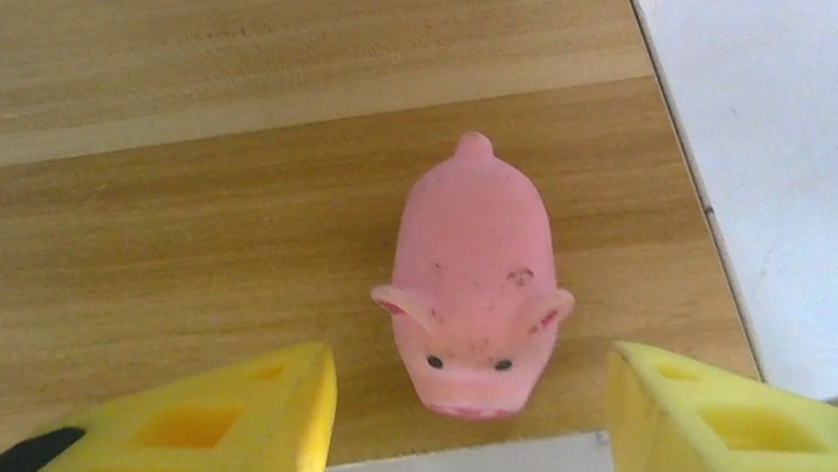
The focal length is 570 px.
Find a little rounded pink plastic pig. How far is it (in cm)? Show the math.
Pixel: (473, 277)
Edges: (422, 403), (525, 176)
Size in pixels = sqrt((525 - 422)^2 + (403 - 176)^2) = 249 px
Actual size: about 4.6 cm
Depth = focal length * actual size / size in pixels = 570 * 4.6 / 249 = 10.5 cm
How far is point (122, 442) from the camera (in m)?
0.062
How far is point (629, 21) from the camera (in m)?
0.153
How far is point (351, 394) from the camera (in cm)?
11.5
